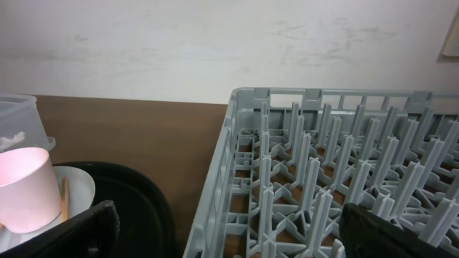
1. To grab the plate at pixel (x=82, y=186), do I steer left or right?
Left
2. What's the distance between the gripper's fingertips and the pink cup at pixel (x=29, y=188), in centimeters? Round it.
Roughly 27 centimeters
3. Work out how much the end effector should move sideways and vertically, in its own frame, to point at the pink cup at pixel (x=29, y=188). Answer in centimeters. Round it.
22 centimeters left / 9 centimeters down
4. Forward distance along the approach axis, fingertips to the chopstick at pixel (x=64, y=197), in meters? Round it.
Roughly 0.18 meters
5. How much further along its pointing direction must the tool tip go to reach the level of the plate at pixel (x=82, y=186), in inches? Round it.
Roughly 8 inches
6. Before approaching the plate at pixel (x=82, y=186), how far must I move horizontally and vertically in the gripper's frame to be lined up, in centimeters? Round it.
22 centimeters left / 15 centimeters down
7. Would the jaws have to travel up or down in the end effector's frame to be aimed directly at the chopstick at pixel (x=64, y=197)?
Down
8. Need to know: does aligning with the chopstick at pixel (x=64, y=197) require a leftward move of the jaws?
Yes
